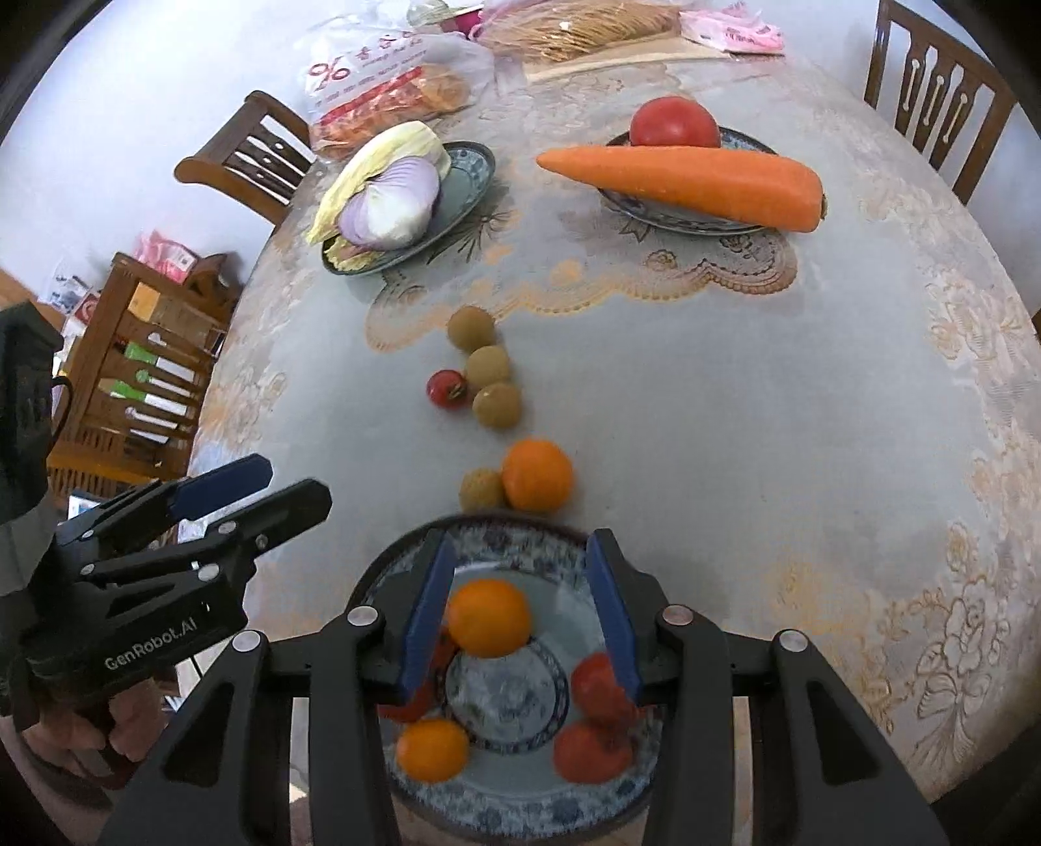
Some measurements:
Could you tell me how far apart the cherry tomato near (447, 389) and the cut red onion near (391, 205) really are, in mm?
163

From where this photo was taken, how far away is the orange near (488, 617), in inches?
5.8

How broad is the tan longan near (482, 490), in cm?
2.1

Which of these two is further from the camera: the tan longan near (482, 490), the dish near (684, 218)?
dish

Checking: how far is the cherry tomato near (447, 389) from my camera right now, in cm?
21.0

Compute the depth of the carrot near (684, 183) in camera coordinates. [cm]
17.5

